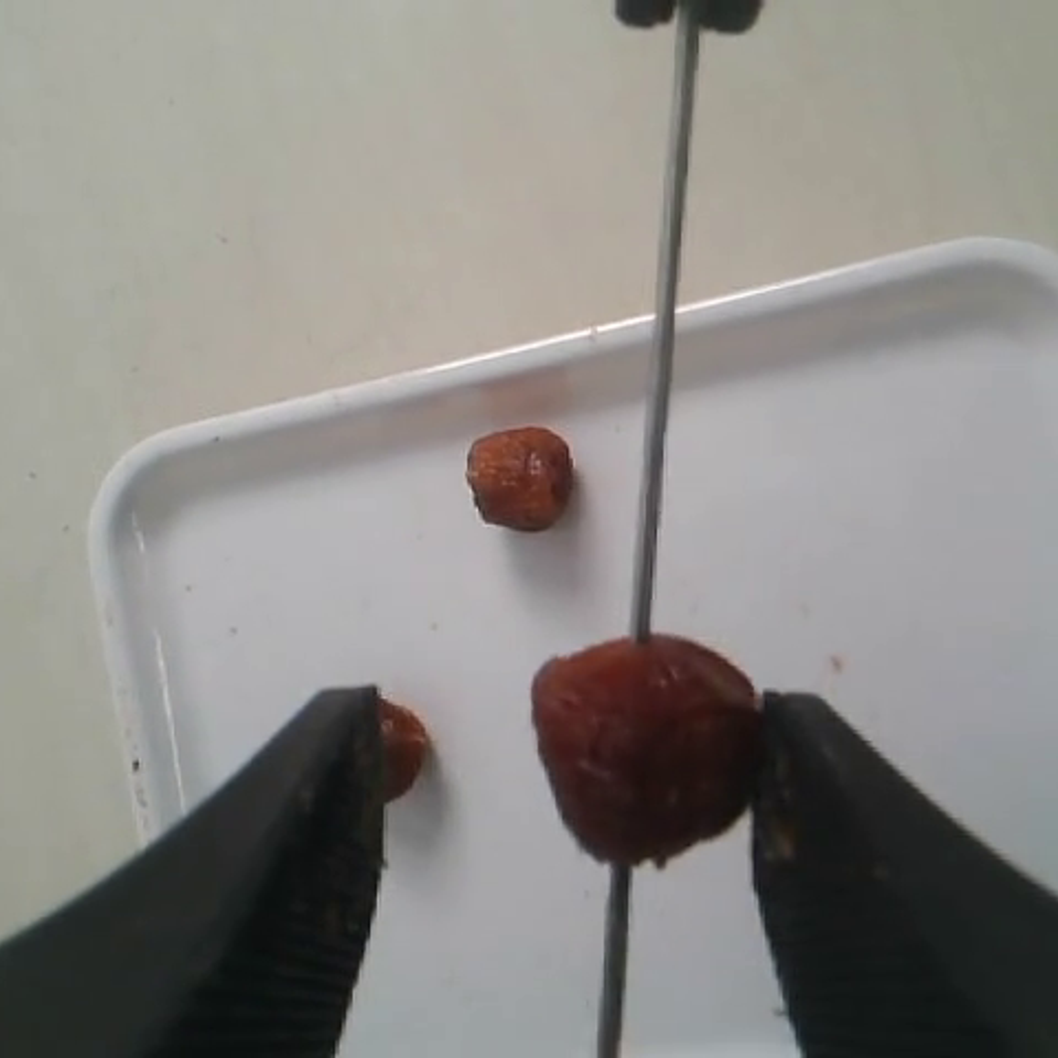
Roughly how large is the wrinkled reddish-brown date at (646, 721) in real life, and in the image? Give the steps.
Actual size ≈ 2.3 cm
Edge pixels: (624, 639), (682, 852)
Apparent size = √((682 - 624)² + (852 - 639)²) = 221 px
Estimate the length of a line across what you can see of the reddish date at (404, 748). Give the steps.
Actual size ≈ 1.9 cm
Edge pixels: (403, 709), (407, 790)
Apparent size = √((407 - 403)² + (790 - 709)²) = 81 px
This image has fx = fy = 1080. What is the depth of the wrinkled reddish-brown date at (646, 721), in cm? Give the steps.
Depth = focal length × actual size / apparent size = 1080 × 2.3 / 221 = 11.2 cm
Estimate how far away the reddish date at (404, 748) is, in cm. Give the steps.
Depth = focal length × actual size / apparent size = 1080 × 1.9 / 81 = 25.3 cm
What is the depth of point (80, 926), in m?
0.072
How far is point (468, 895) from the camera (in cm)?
27.4
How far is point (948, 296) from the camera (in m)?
0.253
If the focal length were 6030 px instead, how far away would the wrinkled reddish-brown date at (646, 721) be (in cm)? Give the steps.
Depth = focal length × actual size / apparent size = 6030 × 2.3 / 221 = 62.8 cm
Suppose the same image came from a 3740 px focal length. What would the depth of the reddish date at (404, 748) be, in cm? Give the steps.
Depth = focal length × actual size / apparent size = 3740 × 1.9 / 81 = 87.7 cm
